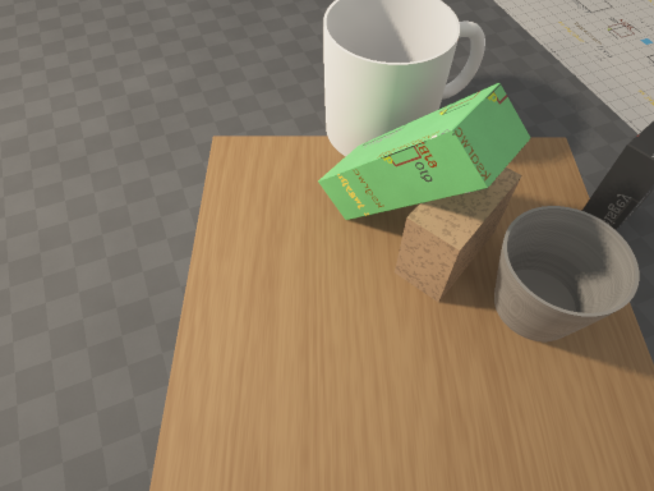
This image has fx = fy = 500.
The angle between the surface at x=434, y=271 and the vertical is 0°.
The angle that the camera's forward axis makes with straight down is 34°.
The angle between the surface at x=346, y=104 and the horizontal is 88°.
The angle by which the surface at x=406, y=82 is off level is 89°.
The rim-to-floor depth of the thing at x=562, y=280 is 2.0 inches.
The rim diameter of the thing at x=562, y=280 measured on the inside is 2.6 inches.
